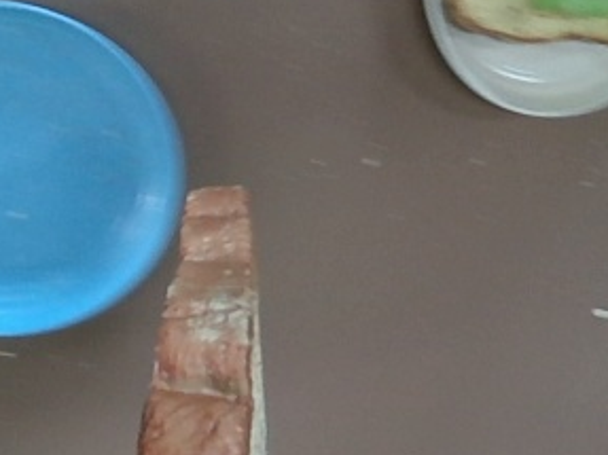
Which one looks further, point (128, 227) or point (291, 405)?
point (291, 405)

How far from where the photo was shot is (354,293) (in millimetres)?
572

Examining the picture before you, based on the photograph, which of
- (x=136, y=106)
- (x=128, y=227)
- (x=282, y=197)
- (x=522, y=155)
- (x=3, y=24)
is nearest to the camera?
(x=3, y=24)

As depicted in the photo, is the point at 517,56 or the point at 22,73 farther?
the point at 517,56

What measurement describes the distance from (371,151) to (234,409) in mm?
410

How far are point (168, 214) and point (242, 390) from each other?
1.177 ft

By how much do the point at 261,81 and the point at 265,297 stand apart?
149 millimetres

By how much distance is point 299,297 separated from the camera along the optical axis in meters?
0.561

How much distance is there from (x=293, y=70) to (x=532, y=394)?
33.9 centimetres

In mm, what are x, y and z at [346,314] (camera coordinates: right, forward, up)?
(29, 577, -61)

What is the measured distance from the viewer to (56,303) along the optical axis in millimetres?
492

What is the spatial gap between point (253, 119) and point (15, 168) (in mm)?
142

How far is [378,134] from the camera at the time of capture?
1.726ft

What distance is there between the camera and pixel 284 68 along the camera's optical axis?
49.0 centimetres

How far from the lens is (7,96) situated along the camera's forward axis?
44.3 cm

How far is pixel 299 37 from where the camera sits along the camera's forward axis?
19.09 inches

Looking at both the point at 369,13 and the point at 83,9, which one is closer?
the point at 83,9

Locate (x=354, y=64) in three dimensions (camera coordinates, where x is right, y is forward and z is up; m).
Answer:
(0.030, 0.502, 0.099)

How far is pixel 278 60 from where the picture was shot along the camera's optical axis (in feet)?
1.597

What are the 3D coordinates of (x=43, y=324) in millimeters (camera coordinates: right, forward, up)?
(-158, 489, -59)

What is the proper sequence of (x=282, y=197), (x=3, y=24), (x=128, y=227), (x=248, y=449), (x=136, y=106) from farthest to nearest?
(x=282, y=197) > (x=128, y=227) > (x=136, y=106) > (x=3, y=24) > (x=248, y=449)

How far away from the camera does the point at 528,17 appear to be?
49.9cm

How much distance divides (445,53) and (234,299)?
368mm
